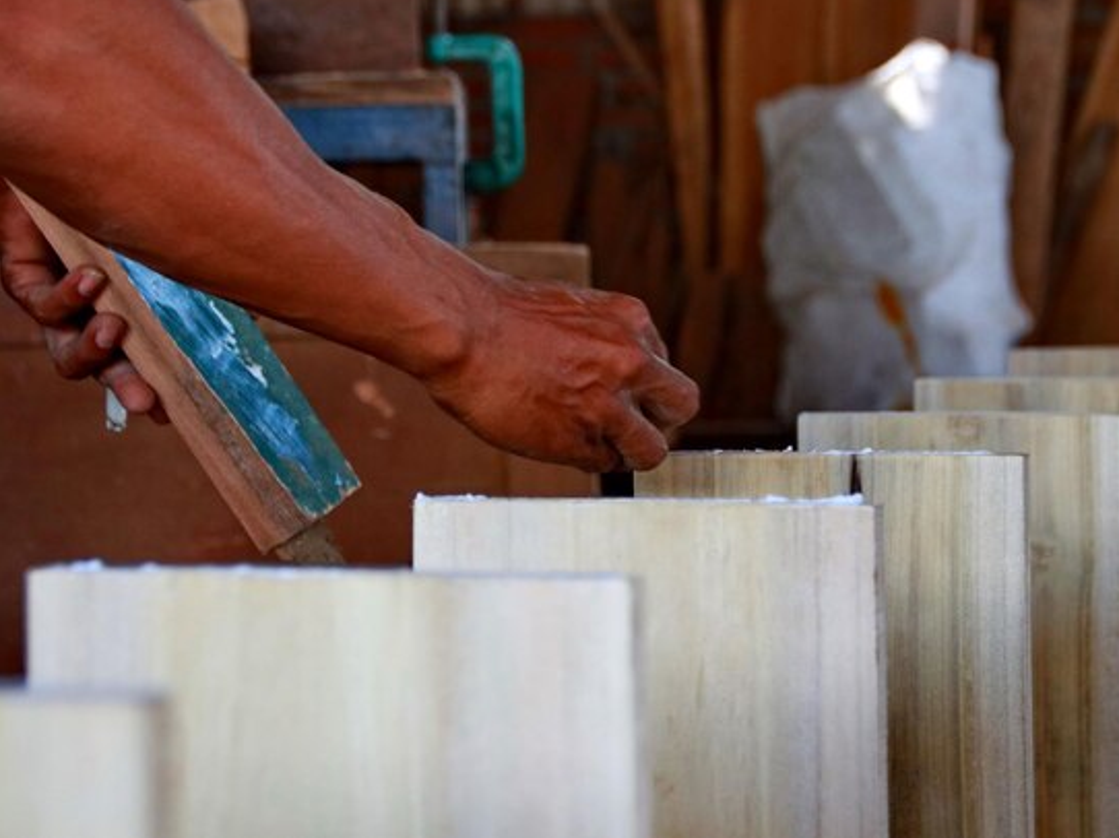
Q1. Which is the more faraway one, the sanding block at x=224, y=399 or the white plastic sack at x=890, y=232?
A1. I'd go with the white plastic sack.

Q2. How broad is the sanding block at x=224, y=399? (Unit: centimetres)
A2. Approximately 6.7 centimetres.

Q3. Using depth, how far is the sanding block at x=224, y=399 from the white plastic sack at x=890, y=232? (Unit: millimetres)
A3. My estimate is 2386 millimetres.

